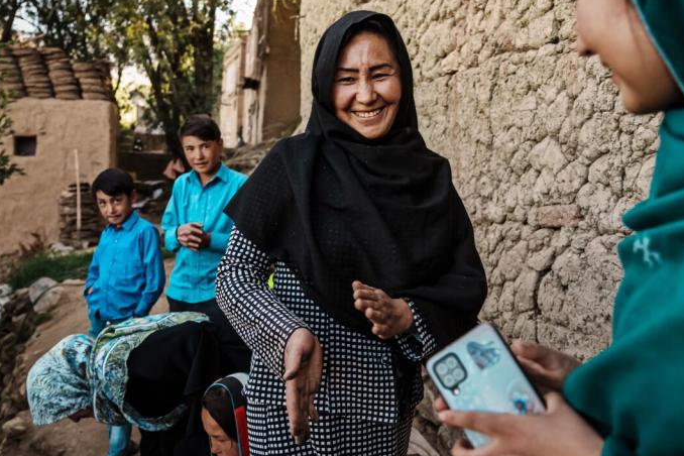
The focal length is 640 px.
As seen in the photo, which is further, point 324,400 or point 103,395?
point 103,395

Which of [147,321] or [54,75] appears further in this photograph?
[54,75]

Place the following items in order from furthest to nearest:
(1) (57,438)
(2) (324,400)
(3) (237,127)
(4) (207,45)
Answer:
(3) (237,127), (4) (207,45), (1) (57,438), (2) (324,400)

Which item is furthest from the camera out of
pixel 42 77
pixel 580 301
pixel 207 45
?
pixel 207 45

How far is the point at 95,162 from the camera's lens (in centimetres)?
1112

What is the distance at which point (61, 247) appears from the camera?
10915 millimetres

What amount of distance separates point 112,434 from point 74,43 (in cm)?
1309

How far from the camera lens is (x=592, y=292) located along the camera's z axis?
2350mm

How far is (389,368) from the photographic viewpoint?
164 cm

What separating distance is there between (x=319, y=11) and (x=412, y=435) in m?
3.74

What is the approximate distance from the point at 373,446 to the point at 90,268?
3.05m

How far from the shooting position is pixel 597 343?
90.5 inches

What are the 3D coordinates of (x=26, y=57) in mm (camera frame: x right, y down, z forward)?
(-5250, -2865, 10930)

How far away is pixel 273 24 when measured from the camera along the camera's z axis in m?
13.8

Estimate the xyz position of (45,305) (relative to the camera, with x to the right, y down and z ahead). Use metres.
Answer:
(-3.15, 0.82, 7.06)

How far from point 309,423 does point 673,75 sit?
1.17 metres

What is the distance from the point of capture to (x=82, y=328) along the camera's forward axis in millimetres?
6040

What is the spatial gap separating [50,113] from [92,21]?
3.82 meters

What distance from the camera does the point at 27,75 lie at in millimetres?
10811

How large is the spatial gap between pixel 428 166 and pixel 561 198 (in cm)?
107

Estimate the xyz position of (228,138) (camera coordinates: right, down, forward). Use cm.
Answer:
(-505, -401, 2880)

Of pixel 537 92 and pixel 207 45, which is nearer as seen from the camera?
pixel 537 92

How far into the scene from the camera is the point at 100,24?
44.3 ft
